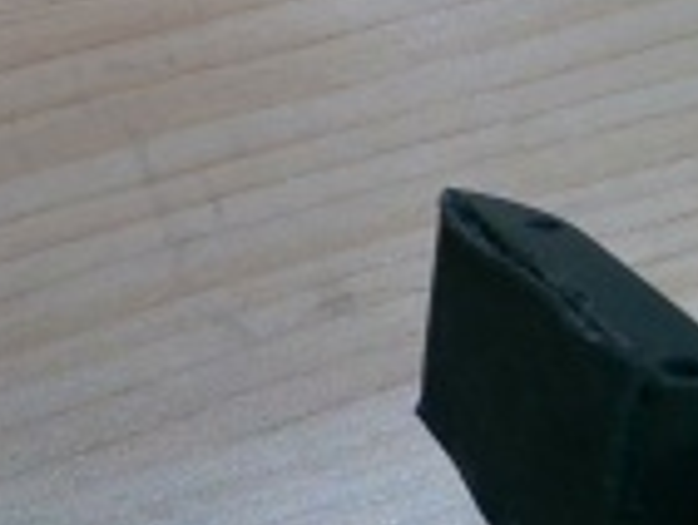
- the spot at pixel <294, 299> range from camera (cm): 16.8
- true distance the spot at pixel <101, 86> to the spot at pixel <482, 324> (cm): 10.9
- depth to the spot at pixel <502, 368> (cm): 9.3
- estimated 3D distance, the spot at pixel <47, 279> to the spot at pixel <502, 368> (cm): 9.1
- which nearer the spot at pixel <101, 86> or the spot at pixel <264, 472>: spot at pixel <264, 472>
- the spot at pixel <294, 299>–the spot at pixel <685, 126> distance (cm): 7.6
- the spot at pixel <685, 126> distance from viewpoint (cm): 19.9
